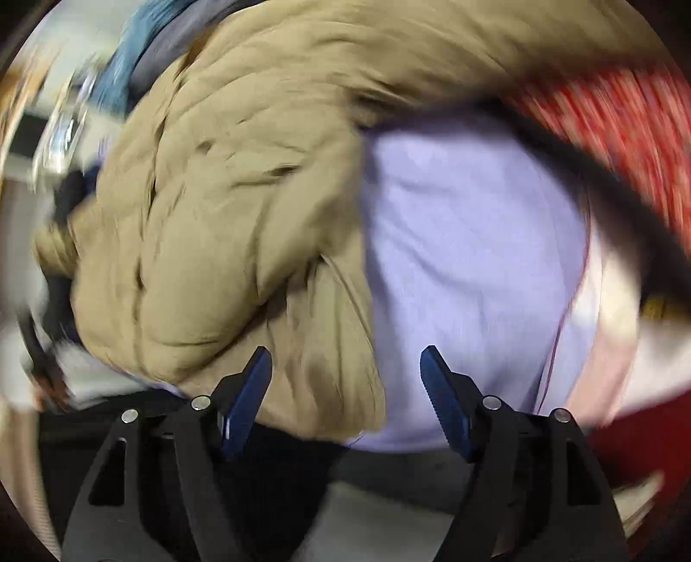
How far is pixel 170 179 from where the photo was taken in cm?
24.4

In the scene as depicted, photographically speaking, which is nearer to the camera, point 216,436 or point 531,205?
point 216,436

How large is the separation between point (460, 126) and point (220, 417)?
0.251 meters

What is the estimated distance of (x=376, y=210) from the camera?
0.613 feet

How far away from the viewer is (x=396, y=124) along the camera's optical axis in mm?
198

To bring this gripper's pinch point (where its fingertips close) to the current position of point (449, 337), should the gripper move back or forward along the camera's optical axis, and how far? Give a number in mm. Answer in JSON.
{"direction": "forward", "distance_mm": 34}

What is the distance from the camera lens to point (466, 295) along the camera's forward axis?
0.545 ft

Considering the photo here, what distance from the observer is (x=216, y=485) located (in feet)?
0.142

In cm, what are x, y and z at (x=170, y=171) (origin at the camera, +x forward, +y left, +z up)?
(24.3, 20.8, 12.3)

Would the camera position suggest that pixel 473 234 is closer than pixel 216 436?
No

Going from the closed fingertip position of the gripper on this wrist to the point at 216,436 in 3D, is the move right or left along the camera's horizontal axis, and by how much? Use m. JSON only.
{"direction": "left", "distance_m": 0.042}

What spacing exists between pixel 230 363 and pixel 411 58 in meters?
0.284

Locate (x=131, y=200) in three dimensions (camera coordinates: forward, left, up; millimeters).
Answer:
(275, 311, 108)

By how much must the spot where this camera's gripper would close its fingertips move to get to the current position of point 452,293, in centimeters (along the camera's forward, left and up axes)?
(3.9, -7.1, 2.4)

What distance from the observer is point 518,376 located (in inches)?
5.91

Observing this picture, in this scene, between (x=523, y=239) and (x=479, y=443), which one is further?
(x=523, y=239)

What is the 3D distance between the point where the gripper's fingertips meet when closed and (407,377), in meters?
0.064

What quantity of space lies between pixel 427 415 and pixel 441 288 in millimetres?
91

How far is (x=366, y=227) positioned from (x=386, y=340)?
8.0 centimetres

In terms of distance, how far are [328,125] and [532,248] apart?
0.582ft

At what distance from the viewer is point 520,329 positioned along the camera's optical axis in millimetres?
154

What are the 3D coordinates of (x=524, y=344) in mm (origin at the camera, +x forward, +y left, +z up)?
(151, -126, -49)

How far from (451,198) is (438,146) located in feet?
0.156

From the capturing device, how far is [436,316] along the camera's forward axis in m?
0.167

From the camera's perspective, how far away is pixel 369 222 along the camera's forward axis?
18.6 cm
